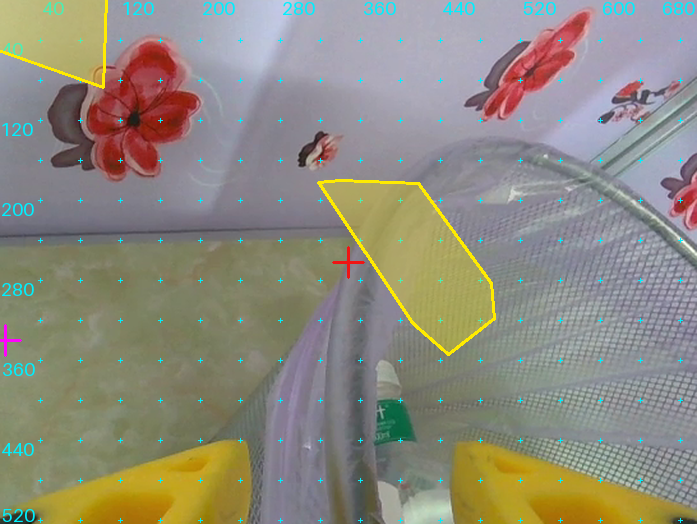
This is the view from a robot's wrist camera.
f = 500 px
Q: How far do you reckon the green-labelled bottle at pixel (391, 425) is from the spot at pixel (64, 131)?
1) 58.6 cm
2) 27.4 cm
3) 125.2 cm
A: 2)
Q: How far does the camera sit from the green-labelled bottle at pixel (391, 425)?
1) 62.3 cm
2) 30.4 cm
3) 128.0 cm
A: 2)
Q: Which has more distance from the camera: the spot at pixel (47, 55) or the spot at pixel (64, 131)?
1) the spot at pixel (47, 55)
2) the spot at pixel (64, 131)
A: 2)
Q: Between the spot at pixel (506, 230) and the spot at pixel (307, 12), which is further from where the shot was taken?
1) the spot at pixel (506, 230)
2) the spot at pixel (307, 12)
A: 2)
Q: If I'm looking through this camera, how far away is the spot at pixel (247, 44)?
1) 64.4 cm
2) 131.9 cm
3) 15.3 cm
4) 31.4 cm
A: 4)
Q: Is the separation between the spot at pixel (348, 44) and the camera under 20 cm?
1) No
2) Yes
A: 1)
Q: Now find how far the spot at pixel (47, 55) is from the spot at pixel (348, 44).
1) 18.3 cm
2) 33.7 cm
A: 1)
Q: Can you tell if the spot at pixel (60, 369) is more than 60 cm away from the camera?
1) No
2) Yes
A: 1)
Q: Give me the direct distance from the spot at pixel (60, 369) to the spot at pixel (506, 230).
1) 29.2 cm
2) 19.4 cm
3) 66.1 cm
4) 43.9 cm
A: 1)
